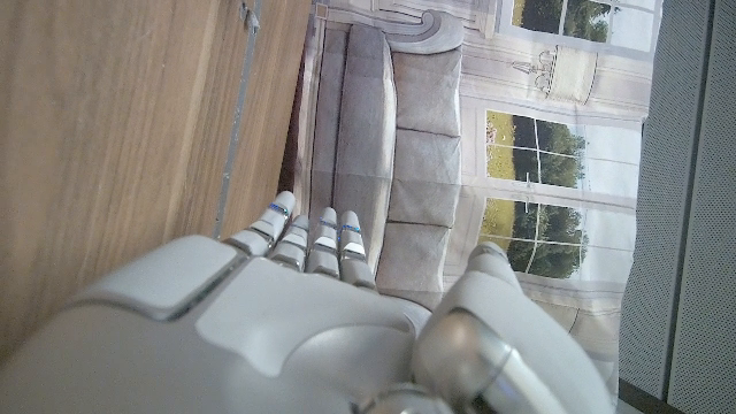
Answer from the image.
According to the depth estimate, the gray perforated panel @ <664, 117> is one hundred ten centimetres from the camera.
